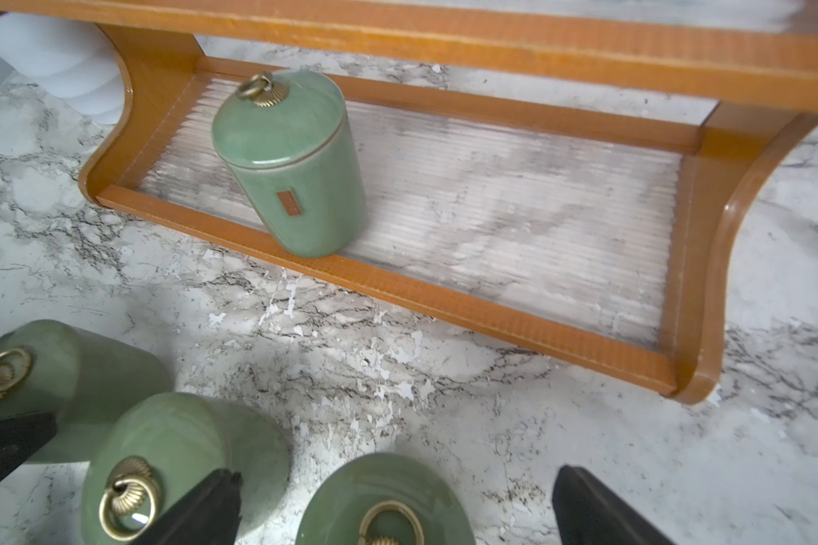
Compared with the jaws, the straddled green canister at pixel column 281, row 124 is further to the left in the image.
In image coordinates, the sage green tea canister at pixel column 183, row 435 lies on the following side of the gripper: left.
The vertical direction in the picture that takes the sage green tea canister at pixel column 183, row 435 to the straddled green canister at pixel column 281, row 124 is up.
